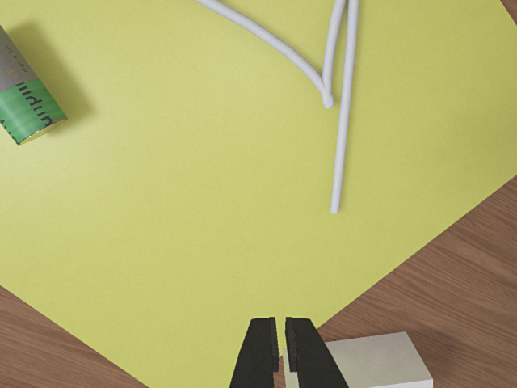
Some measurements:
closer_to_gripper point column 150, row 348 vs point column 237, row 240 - Point column 237, row 240
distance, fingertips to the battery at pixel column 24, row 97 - 19 centimetres
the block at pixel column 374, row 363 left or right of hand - Right
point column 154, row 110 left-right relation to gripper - Left
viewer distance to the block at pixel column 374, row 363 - 27 centimetres
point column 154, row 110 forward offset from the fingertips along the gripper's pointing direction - 15 centimetres
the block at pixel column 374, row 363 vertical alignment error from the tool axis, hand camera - Down: 13 centimetres
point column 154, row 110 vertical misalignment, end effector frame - Up: 5 centimetres
